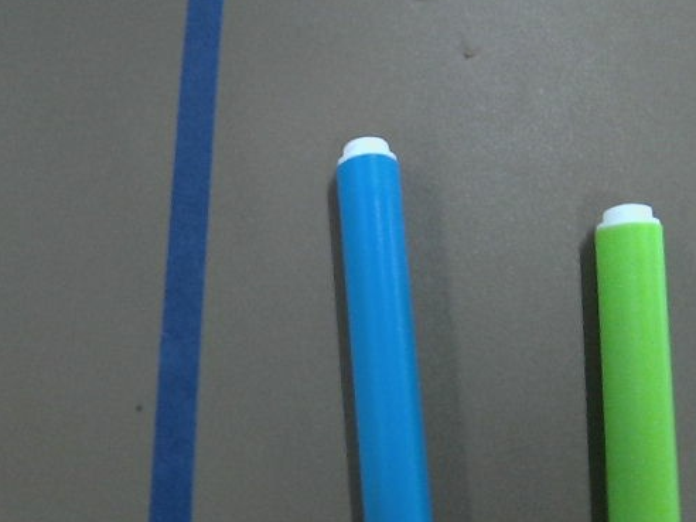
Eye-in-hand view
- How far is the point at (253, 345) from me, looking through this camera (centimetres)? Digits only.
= 16.5
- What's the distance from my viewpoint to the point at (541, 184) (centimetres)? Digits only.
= 17.5
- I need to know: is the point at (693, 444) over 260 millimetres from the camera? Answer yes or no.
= No
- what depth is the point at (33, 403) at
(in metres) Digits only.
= 0.160
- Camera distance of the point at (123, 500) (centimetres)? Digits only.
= 15.6
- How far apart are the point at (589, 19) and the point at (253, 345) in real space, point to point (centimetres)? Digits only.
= 13.1
